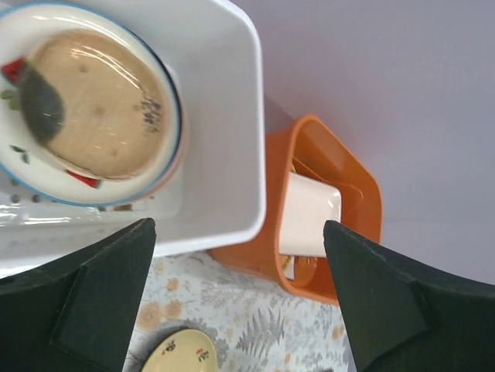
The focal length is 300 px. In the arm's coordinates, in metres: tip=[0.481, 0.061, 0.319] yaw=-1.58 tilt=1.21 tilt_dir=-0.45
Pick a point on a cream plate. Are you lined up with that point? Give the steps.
Cream plate: at (188, 352)
Where the gripper would land, going straight down: (54, 225)
Error right in the picture ≈ 0.208 m
Error up in the picture ≈ -0.195 m
Picture right, in the arm's axes = (cos(yaw), sin(yaw)) = (cos(-1.58), sin(-1.58)) = (-0.009, -1.000)
Picture up, in the arm's axes = (-sin(yaw), cos(yaw)) = (1.000, -0.009)
Move = error right × picture right + error up × picture up = 0.208 × (-0.009, -1.000) + (-0.195) × (1.000, -0.009) = (-0.197, -0.206) m
Target = tip + move = (0.481, 0.061) + (-0.197, -0.206) = (0.284, -0.145) m
Distance to move = √((-0.197)² + (-0.206)²) = 0.285 m
Lined up (within 0.02 m)? 0.285 ≥ 0.02, so no
